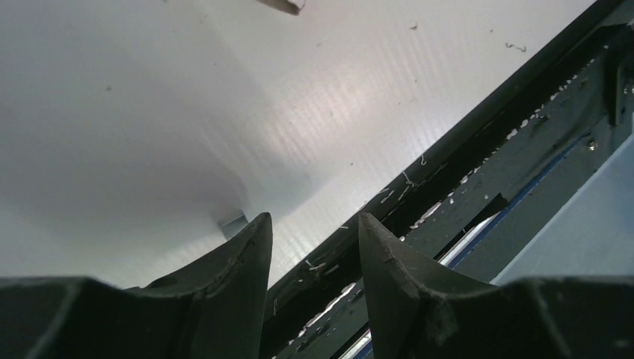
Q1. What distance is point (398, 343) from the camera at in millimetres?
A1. 76 millimetres

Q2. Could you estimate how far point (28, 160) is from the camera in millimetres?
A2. 111 millimetres

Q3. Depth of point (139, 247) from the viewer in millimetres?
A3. 138 millimetres

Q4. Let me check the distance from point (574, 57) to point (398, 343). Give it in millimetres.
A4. 292 millimetres

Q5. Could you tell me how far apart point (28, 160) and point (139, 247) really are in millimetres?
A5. 51 millimetres

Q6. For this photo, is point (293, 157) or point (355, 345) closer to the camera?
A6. point (293, 157)

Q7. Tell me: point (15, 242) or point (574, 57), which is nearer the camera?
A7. point (15, 242)

